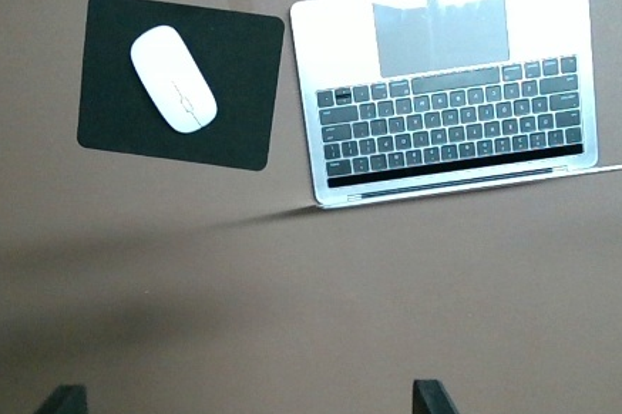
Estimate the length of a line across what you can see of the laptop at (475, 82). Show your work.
Real size ≈ 30.1 cm
Opposite edges: (303, 106), (592, 66)
Size in pixels = sqrt((592 - 303)^2 + (106 - 66)^2) = 292 px
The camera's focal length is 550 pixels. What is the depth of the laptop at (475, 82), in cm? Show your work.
Distance from the camera = focal length * real size / size in pixels = 550 * 30.1 / 292 = 56.7 cm
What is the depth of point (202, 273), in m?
0.611
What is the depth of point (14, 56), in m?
0.581
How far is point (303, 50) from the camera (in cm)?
57.0
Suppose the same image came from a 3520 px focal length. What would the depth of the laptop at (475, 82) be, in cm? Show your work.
Distance from the camera = focal length * real size / size in pixels = 3520 * 30.1 / 292 = 362.8 cm
